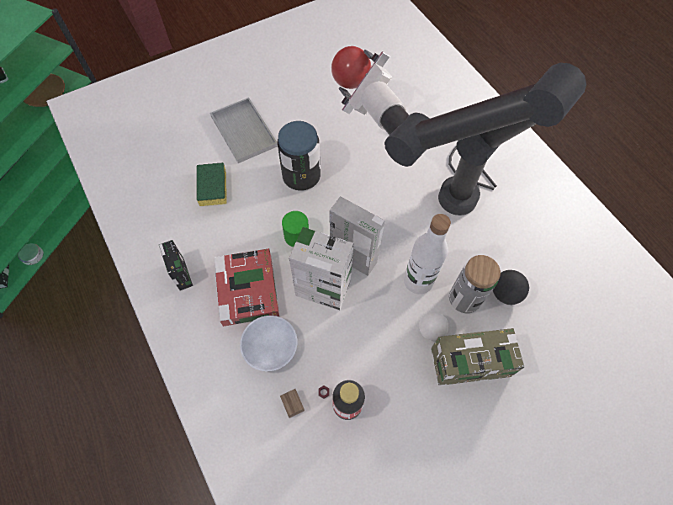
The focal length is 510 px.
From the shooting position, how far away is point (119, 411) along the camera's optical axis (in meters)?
1.789

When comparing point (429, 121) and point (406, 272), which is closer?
point (429, 121)

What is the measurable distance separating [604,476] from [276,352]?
1.960ft

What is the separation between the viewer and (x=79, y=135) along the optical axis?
1156 millimetres

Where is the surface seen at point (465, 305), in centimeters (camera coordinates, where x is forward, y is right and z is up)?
(93.2, 23.8, -9.7)

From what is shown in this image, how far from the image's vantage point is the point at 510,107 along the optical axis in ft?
2.477

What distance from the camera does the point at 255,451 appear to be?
0.859m

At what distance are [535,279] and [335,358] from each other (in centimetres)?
43.0

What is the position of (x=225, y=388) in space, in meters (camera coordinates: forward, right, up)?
(0.905, -0.198, -0.243)

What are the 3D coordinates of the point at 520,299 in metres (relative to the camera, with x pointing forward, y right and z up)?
(0.937, 0.341, -0.087)

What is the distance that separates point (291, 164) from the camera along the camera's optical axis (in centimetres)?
100.8

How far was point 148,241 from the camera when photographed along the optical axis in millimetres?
1036

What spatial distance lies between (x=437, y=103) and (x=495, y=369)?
659 mm

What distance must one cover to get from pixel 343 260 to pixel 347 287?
144 mm

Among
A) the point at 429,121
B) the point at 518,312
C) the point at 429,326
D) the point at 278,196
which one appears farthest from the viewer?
the point at 278,196

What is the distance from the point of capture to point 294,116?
1.187 m

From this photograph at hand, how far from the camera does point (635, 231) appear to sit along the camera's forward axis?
2132 mm

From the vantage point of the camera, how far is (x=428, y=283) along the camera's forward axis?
94.3 cm

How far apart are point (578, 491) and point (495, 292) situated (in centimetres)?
35.4

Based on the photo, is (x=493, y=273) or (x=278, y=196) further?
(x=278, y=196)

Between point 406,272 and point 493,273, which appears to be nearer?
point 493,273

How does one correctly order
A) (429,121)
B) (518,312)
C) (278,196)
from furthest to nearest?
1. (278,196)
2. (518,312)
3. (429,121)

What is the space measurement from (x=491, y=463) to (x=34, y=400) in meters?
1.651
